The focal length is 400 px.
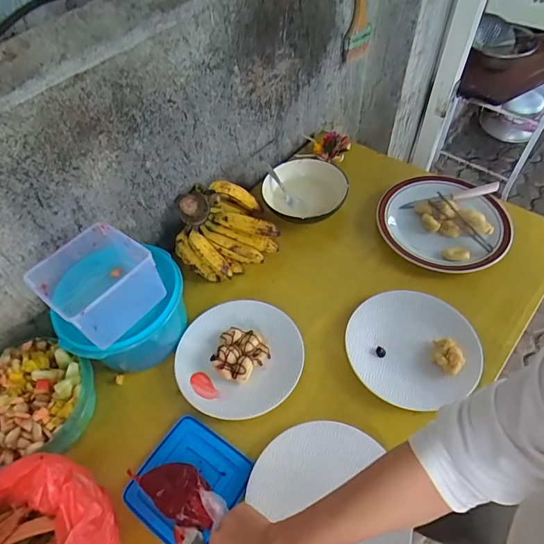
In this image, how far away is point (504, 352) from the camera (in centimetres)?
61.3

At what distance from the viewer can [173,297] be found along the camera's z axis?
0.67m

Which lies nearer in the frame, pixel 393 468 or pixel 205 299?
pixel 393 468

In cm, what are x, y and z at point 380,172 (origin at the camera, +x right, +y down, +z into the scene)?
(27.2, -24.9, 100.4)

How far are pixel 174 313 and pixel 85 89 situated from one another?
355mm

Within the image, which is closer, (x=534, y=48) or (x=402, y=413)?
(x=402, y=413)

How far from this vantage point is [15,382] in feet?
1.86

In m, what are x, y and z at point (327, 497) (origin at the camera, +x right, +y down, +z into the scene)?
(0.055, 0.224, 0.397)

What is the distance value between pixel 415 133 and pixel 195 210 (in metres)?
0.91

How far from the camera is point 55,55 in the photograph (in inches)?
20.01

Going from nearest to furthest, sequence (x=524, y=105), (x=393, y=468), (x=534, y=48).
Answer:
(x=393, y=468), (x=534, y=48), (x=524, y=105)

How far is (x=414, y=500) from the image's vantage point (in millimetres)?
347

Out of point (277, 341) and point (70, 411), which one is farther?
point (277, 341)

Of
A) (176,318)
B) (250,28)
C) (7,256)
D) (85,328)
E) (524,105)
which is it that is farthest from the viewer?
(524,105)

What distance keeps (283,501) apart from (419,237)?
515 millimetres

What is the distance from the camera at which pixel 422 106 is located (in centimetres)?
120.3

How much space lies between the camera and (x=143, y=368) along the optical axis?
668mm

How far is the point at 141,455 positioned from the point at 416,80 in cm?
112.0

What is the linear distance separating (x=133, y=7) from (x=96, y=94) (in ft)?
0.44

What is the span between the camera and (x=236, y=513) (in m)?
0.46

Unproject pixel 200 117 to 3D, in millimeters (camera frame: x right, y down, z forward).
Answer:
(-133, -286, 743)

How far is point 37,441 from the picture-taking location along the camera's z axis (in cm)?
53.1

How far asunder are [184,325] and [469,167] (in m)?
1.85
